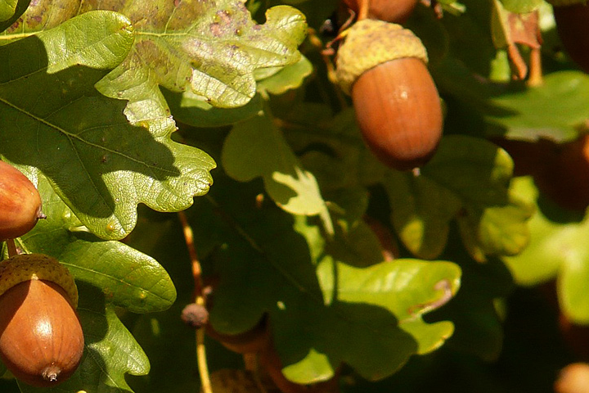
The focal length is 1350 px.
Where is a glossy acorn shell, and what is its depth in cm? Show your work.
Location: (399, 112)
Edges: (387, 61), (411, 169)
Size in the image = sqrt((411 - 387)^2 + (169 - 61)^2) = 111 px
True size: about 2.2 cm
Distance from the camera = focal length * true size / size in the image = 1350 * 2.2 / 111 = 26.8 cm
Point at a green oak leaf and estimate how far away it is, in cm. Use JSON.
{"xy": [55, 127], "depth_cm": 24.1}
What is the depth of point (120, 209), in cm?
23.6
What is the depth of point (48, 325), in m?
0.221
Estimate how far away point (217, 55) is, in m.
0.252
